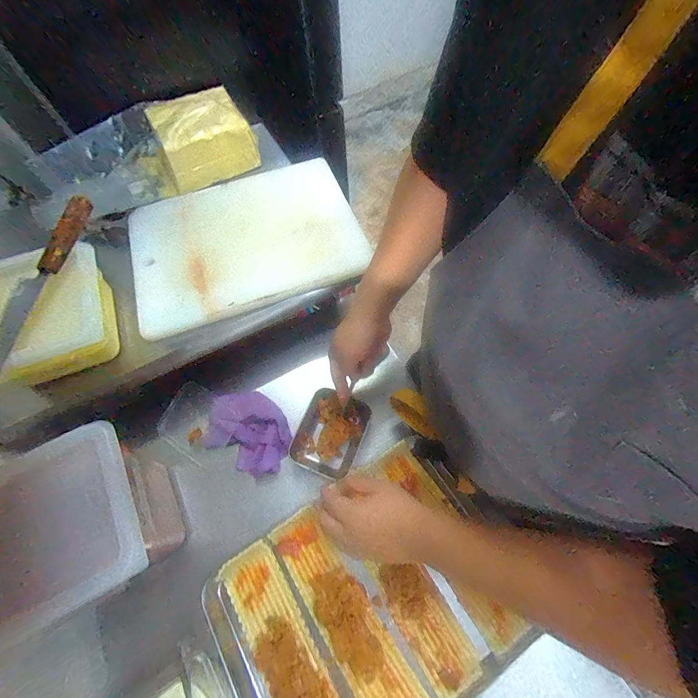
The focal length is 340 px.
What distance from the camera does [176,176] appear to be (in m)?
0.637

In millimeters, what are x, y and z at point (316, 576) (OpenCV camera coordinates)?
(-48, 332, 498)

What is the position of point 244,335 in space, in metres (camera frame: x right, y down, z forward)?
(-0.176, -0.022, 0.575)

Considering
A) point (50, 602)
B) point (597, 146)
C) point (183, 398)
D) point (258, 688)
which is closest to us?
point (597, 146)

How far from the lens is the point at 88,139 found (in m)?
0.632

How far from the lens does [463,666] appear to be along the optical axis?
0.446 metres

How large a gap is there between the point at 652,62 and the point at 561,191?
59 mm

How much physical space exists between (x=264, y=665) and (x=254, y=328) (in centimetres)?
46.6

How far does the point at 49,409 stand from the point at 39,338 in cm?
12.3

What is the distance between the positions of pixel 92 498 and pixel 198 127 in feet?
2.043

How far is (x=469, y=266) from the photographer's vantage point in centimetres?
27.1

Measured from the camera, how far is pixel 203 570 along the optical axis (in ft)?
1.708

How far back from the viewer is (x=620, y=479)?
0.658 feet

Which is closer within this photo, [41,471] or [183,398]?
[41,471]

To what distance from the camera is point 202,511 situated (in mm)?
554

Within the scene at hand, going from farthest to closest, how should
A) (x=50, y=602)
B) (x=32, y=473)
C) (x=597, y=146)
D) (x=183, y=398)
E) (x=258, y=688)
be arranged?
(x=183, y=398) → (x=258, y=688) → (x=32, y=473) → (x=50, y=602) → (x=597, y=146)

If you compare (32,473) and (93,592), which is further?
(32,473)

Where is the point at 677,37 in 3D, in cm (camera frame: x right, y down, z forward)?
(13.5, -12.8, 14.0)

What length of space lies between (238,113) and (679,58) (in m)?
0.698

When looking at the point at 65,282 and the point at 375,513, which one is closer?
the point at 375,513

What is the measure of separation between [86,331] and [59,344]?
0.036 meters

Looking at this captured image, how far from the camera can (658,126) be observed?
0.513 feet

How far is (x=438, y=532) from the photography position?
0.380 meters
